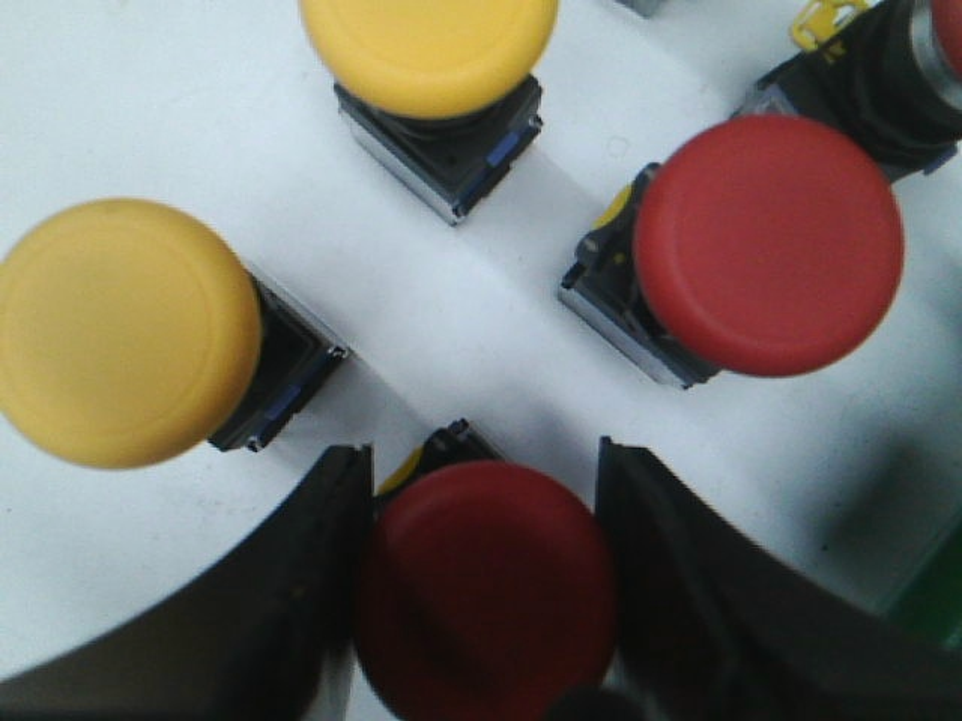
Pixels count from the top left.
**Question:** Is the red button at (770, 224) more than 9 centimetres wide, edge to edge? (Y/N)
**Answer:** N

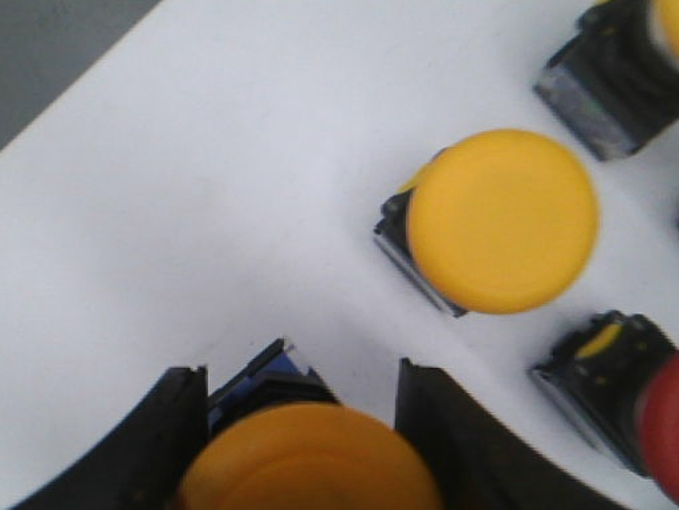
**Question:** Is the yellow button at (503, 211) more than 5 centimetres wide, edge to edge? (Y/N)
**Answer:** N

